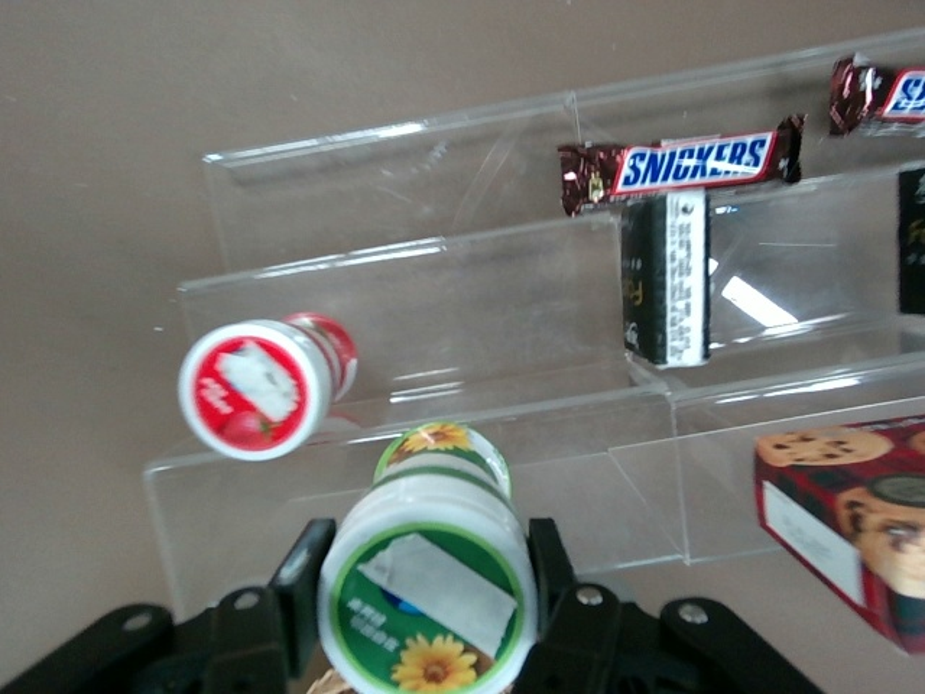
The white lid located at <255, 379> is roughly 0.06 meters across.
